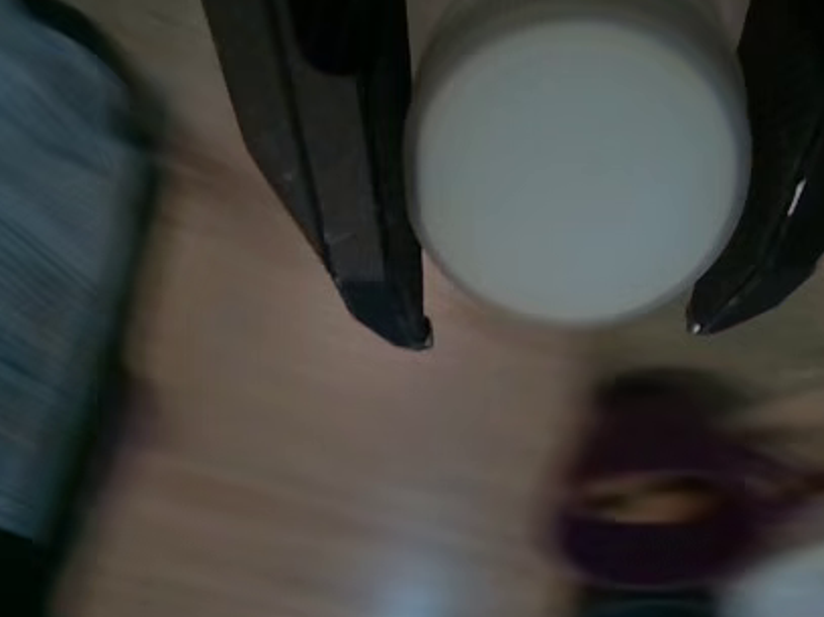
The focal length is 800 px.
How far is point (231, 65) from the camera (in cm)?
6.6
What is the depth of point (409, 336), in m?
0.097
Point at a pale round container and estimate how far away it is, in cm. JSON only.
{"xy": [578, 146], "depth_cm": 7.3}
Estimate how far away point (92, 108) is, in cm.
22.7
